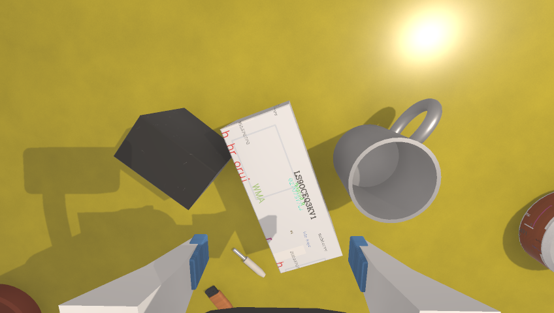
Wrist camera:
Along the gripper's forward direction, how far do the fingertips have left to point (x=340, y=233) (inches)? 5.6 in.
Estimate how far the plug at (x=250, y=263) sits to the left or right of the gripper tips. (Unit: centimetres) 3.2 cm left.
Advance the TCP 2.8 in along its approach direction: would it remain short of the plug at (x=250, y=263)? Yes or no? Yes.
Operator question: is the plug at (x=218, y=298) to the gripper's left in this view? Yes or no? Yes.
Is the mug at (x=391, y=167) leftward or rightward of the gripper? Right.
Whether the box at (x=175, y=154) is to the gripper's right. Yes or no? No.
